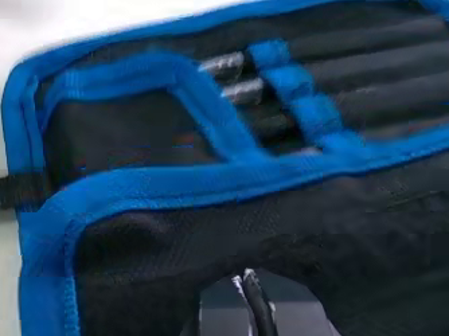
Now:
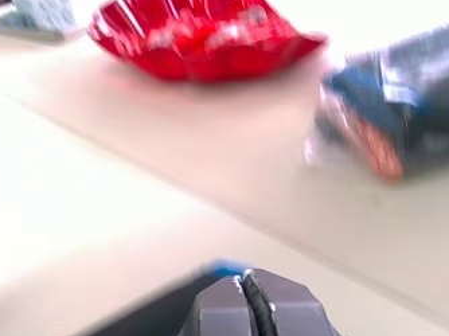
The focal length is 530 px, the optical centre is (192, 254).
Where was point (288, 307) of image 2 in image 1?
on the gripper
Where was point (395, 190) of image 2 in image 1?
out of view
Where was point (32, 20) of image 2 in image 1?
out of view
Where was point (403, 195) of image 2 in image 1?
out of view
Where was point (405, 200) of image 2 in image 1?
out of view
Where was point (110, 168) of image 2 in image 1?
out of view
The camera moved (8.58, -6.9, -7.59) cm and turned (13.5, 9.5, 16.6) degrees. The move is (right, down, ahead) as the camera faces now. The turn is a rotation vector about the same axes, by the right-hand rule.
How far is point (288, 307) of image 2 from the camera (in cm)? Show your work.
Same point in image 1: it moves with the camera, so can't triangulate
Estimated depth ≈ 7.5 cm
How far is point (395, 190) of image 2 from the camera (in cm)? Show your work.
Same point in image 1: out of view, so can't triangulate
Estimated depth ≈ 31.0 cm
